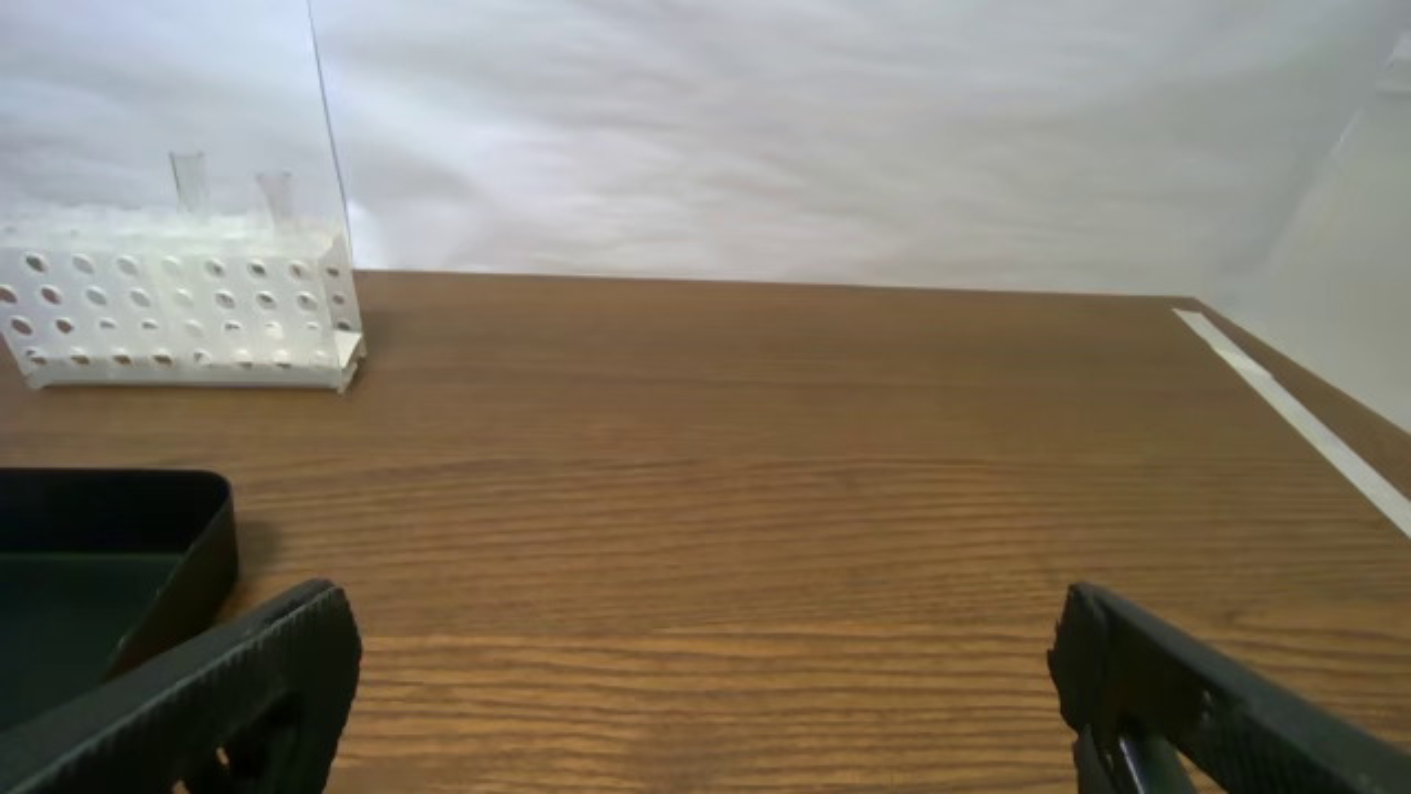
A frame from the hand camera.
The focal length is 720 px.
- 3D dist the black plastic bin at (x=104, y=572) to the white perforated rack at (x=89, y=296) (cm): 18.3
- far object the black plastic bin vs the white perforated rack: white perforated rack
